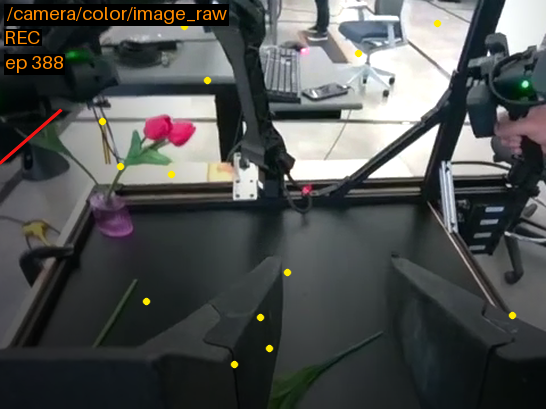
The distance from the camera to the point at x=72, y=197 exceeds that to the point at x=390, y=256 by 5 ft.
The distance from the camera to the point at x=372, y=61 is 14 ft.
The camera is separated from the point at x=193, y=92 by 3 ft.
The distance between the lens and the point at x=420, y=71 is 13 ft.
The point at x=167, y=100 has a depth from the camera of 11 ft.
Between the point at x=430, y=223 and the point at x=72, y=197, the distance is 7 ft.
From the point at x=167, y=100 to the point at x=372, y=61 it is 8 ft.
